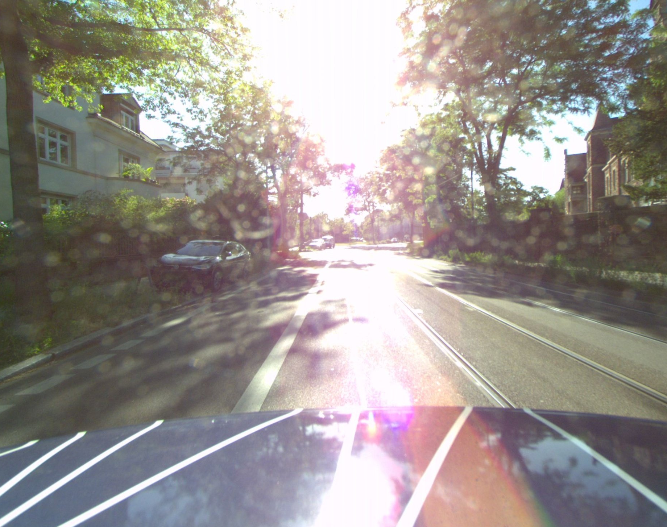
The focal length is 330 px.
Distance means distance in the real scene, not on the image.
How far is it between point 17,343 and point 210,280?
5097 mm

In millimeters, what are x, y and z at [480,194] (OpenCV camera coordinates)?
(20493, -9500, 43535)

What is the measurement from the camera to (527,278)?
1157 cm

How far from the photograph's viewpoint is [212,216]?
90.5 ft

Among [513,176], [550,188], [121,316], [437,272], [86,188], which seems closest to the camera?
[121,316]

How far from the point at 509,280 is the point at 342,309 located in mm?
7523

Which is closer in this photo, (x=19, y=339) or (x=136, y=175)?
(x=19, y=339)

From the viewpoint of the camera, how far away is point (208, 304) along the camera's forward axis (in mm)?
9529

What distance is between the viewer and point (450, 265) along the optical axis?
18.3 m

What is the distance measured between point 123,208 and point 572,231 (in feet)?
74.5

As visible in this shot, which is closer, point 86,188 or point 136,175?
point 86,188

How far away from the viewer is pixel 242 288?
12.3 meters

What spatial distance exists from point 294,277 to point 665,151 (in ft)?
54.0

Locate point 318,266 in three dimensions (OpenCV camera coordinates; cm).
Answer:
(-81, 14, 1981)

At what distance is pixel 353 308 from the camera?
786 cm

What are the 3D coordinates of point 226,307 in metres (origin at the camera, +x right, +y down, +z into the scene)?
(-2.70, 1.12, 8.85)

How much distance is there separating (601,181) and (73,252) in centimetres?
6740

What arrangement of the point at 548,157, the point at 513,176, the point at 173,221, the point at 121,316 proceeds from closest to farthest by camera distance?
the point at 121,316 < the point at 548,157 < the point at 173,221 < the point at 513,176

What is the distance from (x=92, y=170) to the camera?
1838cm

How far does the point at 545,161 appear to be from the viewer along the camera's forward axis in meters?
16.5

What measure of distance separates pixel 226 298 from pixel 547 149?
17222 millimetres

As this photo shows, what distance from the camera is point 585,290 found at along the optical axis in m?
8.68

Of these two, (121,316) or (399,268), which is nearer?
(121,316)
